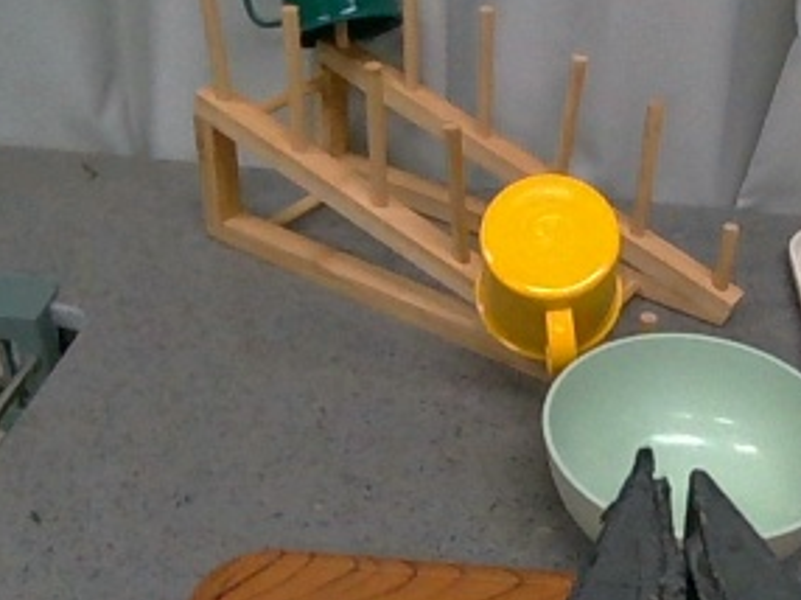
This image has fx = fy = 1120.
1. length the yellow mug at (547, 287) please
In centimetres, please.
~9.3 cm
